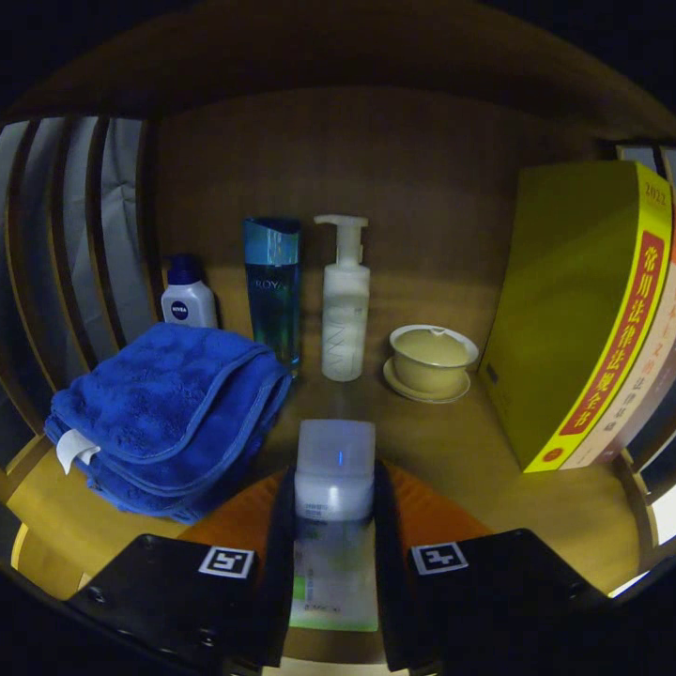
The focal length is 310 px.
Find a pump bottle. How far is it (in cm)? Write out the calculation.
Location: (345, 301)
Endpoints: (323, 298), (369, 296)
Size in the image = √((369 - 323)² + (298 - 296)²) = 46 px
Physical size ≈ 4.3 cm
Distance from the camera = focal length · physical size / size in the image = 310 · 4.3 / 46 = 29.0 cm
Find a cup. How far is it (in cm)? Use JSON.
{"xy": [431, 361], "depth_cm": 25.5}
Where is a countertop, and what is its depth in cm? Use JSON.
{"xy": [478, 461], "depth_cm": 21.8}
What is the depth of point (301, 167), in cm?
25.0
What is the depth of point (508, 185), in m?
0.225
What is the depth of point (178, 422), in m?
0.167
